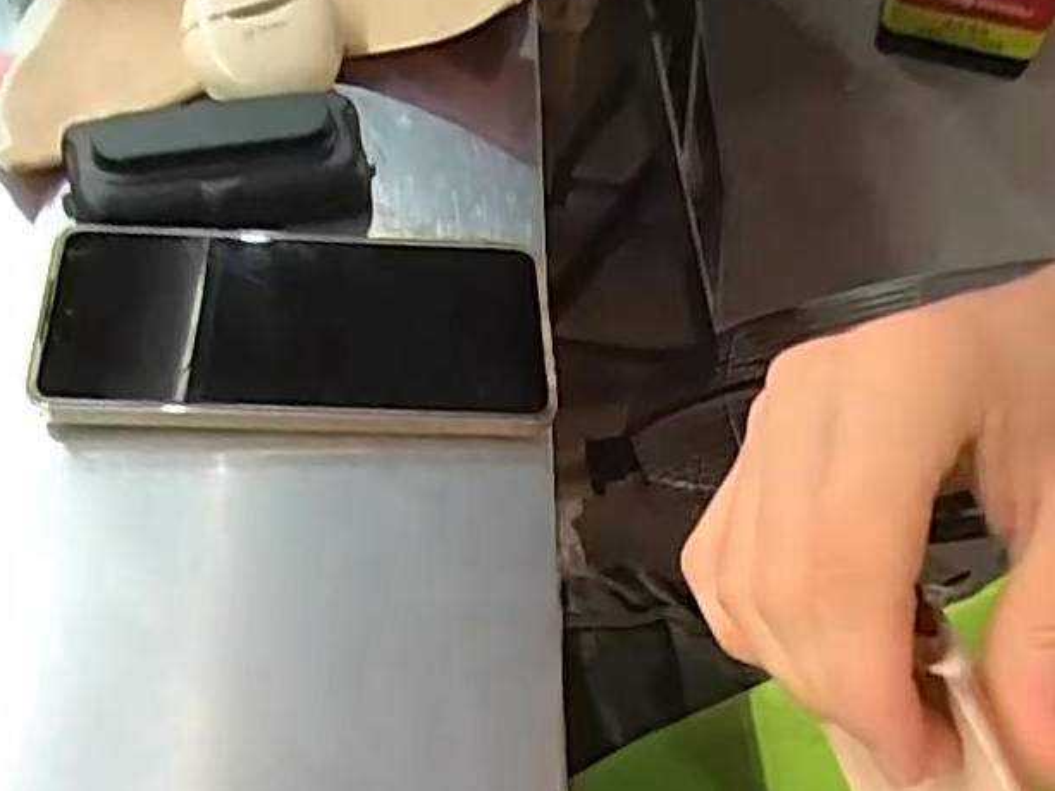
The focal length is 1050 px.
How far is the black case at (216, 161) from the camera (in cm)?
37.1
